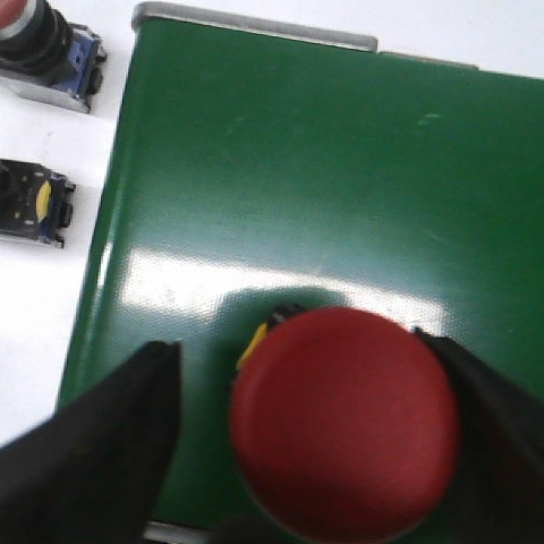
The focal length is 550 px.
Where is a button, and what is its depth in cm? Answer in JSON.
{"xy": [343, 424], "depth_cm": 9.4}
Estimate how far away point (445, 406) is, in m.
0.098
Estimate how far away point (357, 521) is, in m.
0.092
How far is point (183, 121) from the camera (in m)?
0.174
